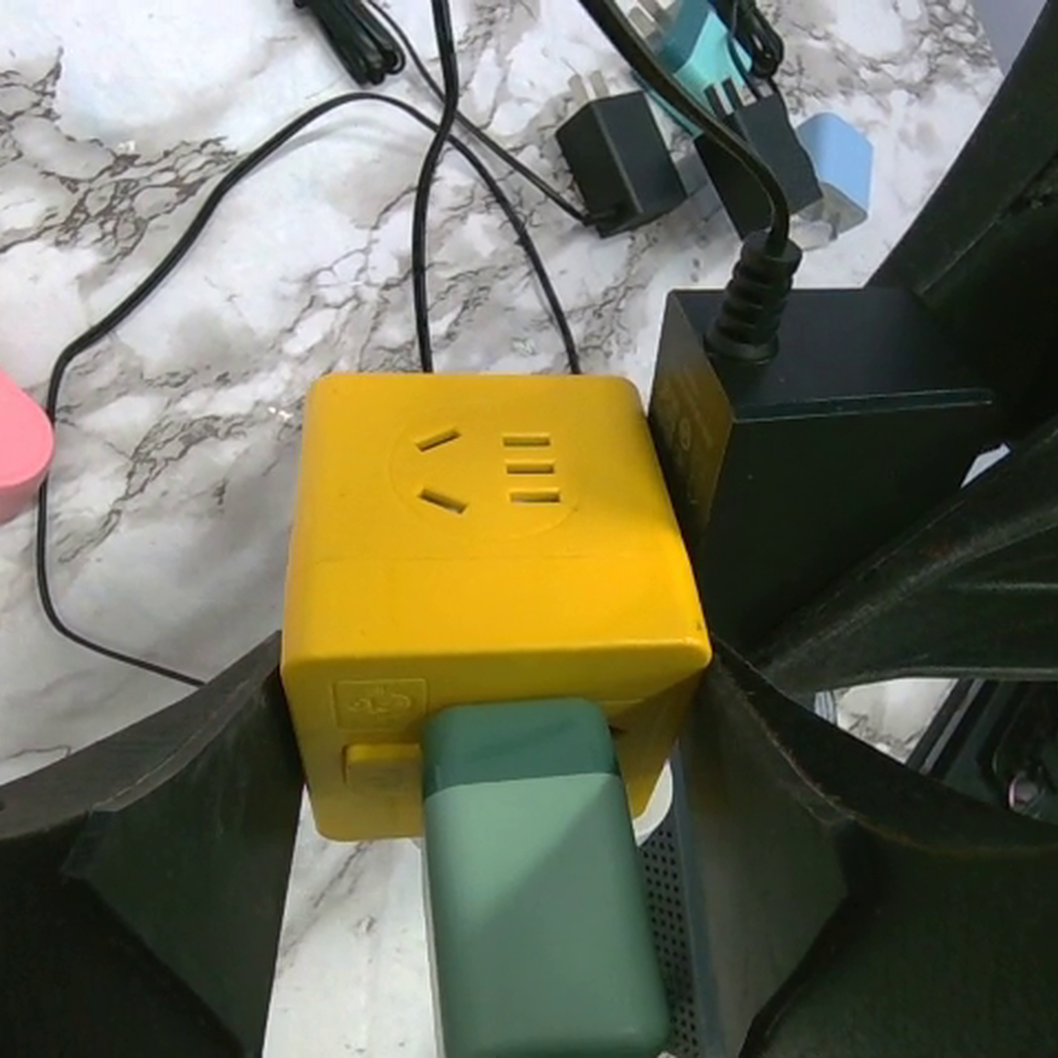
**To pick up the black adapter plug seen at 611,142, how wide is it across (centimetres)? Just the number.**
4.0

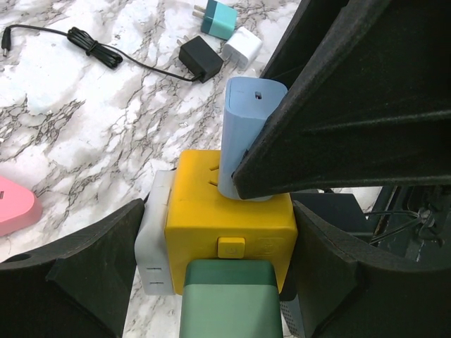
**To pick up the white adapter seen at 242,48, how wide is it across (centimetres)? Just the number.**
4.4

